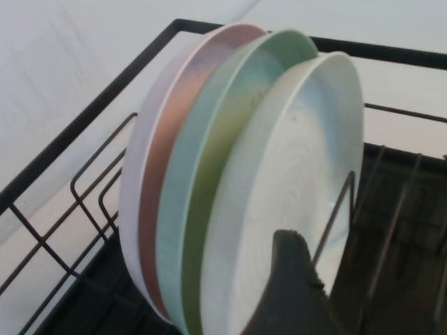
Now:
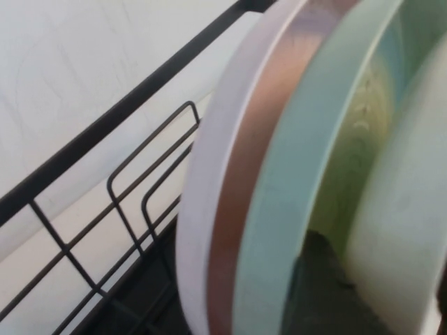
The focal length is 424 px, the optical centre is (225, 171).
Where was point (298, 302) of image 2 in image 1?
on the gripper
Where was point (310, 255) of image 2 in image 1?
on the gripper
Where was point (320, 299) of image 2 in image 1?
on the gripper
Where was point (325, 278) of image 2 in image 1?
on the gripper
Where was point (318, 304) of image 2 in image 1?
on the gripper
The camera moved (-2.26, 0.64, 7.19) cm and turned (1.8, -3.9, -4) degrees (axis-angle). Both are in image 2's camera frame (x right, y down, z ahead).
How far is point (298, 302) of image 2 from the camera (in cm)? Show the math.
In image 1: it moves with the camera, so can't triangulate
Depth: about 8.1 cm
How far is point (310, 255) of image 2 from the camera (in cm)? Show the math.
In image 1: it moves with the camera, so can't triangulate
Depth: about 9.2 cm
